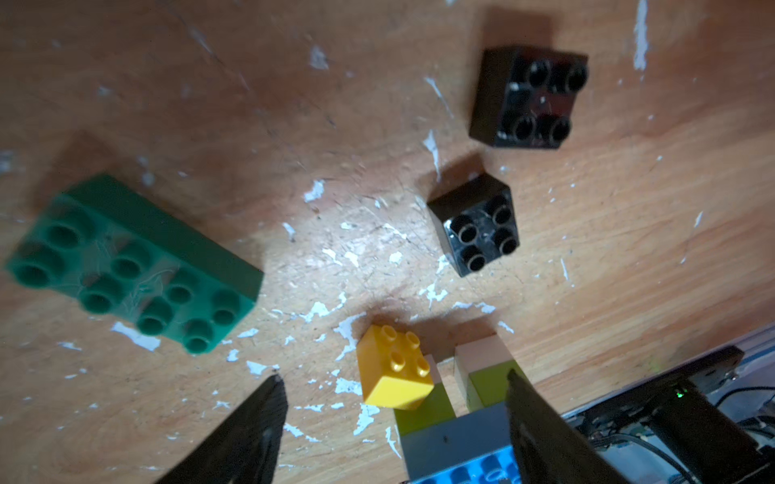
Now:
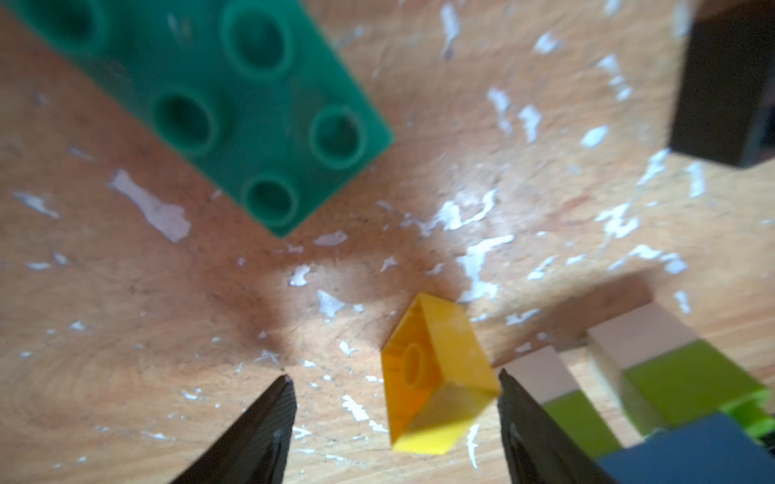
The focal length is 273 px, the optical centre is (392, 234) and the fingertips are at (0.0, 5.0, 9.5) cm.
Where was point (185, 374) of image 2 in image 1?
[166, 424]
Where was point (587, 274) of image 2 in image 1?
[428, 322]
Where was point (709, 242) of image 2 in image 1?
[503, 292]
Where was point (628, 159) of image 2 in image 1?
[422, 262]
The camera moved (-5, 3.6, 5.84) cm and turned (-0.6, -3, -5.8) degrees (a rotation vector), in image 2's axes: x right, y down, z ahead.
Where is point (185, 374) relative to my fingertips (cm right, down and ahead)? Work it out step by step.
In image 1: (166, 424)
Lens distortion: small, but non-square pixels can throw off triangulation
Estimated depth: about 9.6 cm
Right of the camera: about -7.4 cm
Down from the camera: about 4.6 cm
From the fingertips = (right, down, depth) - fingertips = (-7.4, 4.6, 9.6) - (0.0, 5.0, 9.5) = (-7.4, -0.4, 0.1) cm
Is that point where the fingertips would close? no
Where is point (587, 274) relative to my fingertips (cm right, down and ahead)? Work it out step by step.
In image 1: (428, 322)
Lens distortion: small
Corrected for the turn = (428, 322) rotated by (0.6, 3, 5.8) degrees = (433, 323)
Disparity in x = 433 - 587 = -154 px
Pixels from centre = 433 - 392 = 41 px
Depth = (focal length * move right - pixels from centre * move ahead) / disparity = (273 * (-5) - 41 * 5.84) / (-154) = (-1365 - 239.44) / (-154) = -1604.44 / (-154) = 10.4 cm
Right of the camera = (x - centre x) * depth / focal length = (587 - 392) * 10.4 / 273 = 7.4 cm
Down from the camera = (y - centre y) * depth / focal length = (274 - 234) * 10.4 / 273 = 1.5 cm
From the fingertips = (right, down, depth) - fingertips = (7.4, 1.5, 10.4) - (0.0, 5.0, 9.5) = (7.4, -3.5, 0.9) cm
Is that point where the fingertips would close? no
